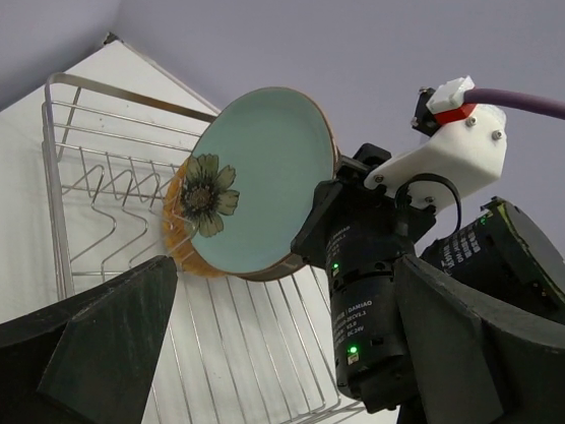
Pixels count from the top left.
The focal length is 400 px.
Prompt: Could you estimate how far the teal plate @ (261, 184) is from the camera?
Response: Somewhere near 41.2 centimeters.

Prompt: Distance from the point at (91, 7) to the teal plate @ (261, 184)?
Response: They're about 42.6 centimeters apart.

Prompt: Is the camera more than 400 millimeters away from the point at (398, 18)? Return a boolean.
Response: true

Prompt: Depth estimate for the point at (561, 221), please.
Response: I'd estimate 82.0 centimeters.

